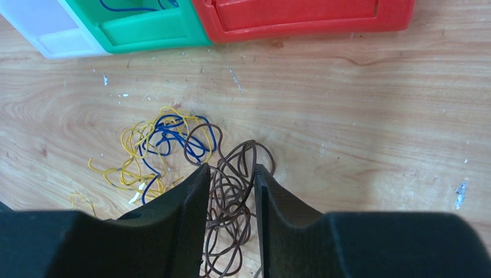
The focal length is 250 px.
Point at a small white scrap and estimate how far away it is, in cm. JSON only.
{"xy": [461, 190], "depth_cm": 13.2}
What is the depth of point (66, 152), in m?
0.330
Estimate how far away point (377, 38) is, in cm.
15.2
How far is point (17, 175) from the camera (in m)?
0.407
